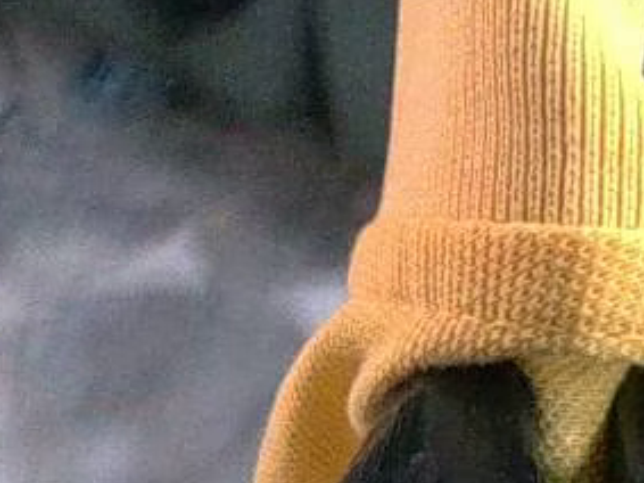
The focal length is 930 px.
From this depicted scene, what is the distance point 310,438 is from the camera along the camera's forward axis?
116 millimetres

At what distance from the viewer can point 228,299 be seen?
3.489ft

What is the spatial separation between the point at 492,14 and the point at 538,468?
0.153ft

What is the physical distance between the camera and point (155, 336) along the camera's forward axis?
1.022 meters

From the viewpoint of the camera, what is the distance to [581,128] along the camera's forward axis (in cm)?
7.9

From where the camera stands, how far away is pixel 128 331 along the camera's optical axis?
1027 mm

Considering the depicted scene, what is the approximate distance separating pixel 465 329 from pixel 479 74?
0.095ft

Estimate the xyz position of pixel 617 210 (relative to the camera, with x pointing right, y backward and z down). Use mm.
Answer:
(24, -74, -3)

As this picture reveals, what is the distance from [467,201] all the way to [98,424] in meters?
0.906

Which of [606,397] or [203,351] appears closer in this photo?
[606,397]

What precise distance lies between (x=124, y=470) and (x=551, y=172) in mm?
881

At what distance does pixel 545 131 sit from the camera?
8.1cm

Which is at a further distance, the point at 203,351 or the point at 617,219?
the point at 203,351

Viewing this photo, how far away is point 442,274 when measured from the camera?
81mm

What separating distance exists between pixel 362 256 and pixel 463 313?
2.9 centimetres

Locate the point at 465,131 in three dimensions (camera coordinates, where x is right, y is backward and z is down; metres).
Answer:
(0.014, -0.089, -0.011)

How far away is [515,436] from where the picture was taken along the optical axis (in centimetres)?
6.6

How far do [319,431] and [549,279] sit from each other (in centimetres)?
5.0

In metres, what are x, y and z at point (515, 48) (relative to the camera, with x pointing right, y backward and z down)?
(0.019, -0.089, -0.019)

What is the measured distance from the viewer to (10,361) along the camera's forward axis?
3.267 ft
